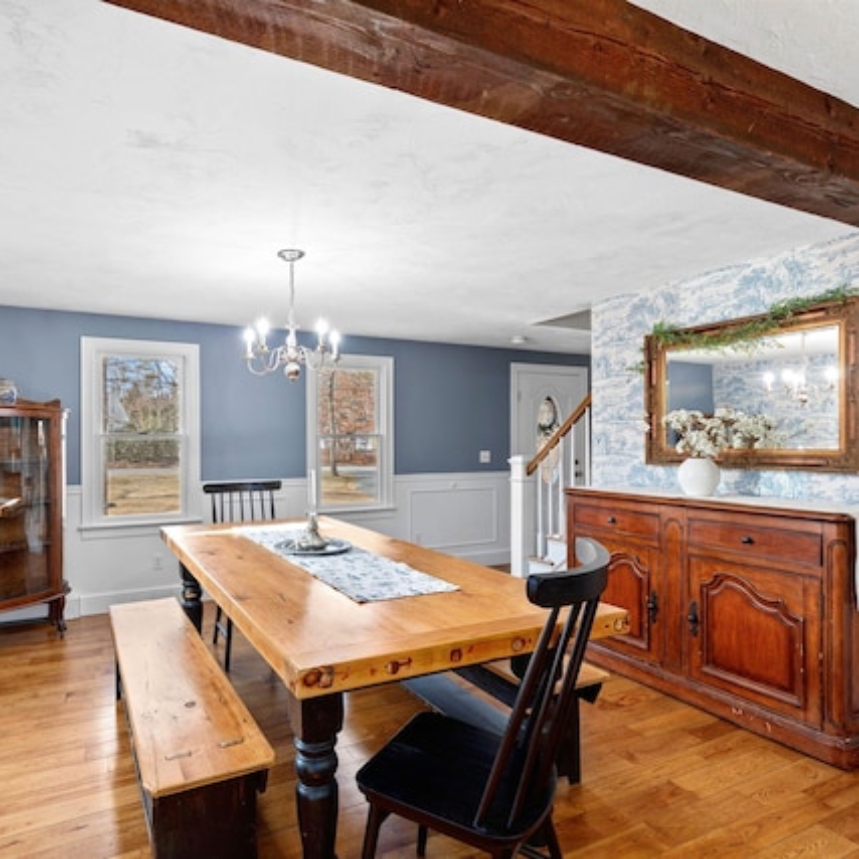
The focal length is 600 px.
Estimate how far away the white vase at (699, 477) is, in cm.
297.9
